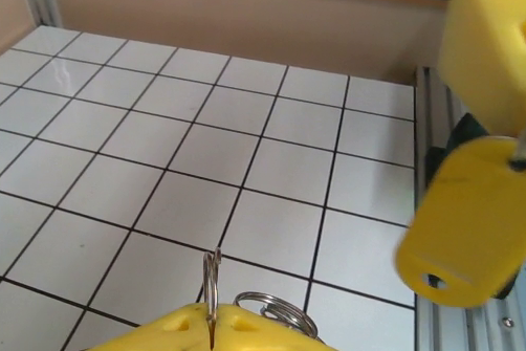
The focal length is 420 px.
In the tool frame, the yellow tag near x=473, y=233 is offset from the fingertips by 55 millimeters to the right, 24 millimeters up and 3 millimeters forward.
